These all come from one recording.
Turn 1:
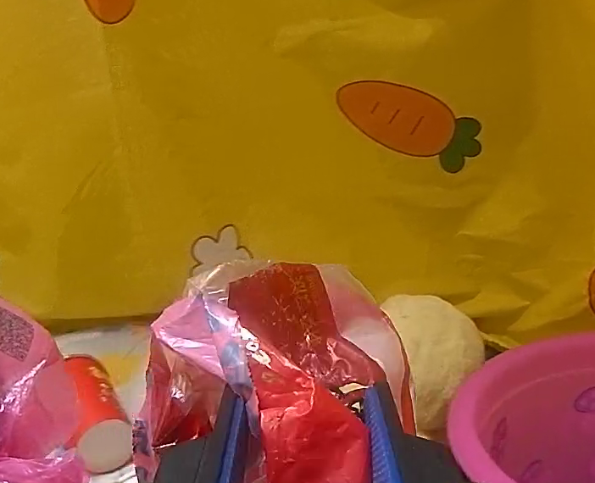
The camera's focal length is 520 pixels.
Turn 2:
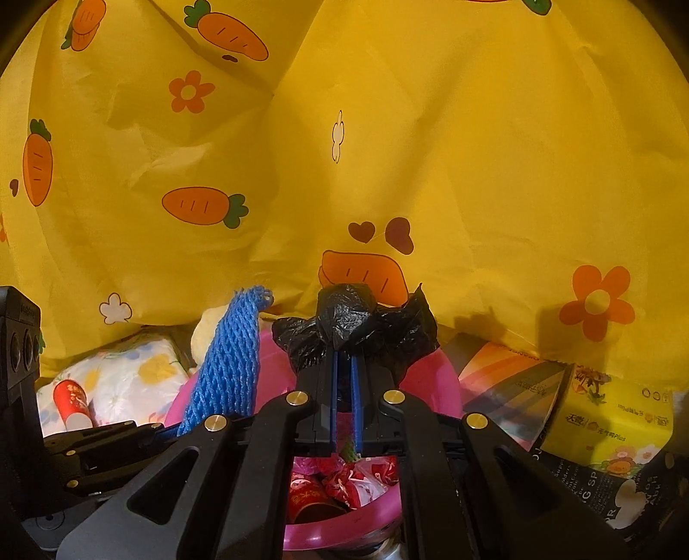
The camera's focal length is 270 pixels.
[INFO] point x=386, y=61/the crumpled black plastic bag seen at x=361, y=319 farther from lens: point x=386, y=61
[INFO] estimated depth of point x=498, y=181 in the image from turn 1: 59.3cm
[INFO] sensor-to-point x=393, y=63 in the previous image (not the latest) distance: 54.7cm
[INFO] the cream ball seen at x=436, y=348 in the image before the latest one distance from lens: 47.2cm
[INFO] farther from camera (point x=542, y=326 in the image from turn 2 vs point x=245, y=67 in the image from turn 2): point x=245, y=67 in the image from turn 2
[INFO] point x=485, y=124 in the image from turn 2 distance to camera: 18.4cm
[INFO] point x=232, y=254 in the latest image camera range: 50.8cm
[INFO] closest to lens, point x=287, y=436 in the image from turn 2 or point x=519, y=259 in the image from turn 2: point x=287, y=436 in the image from turn 2
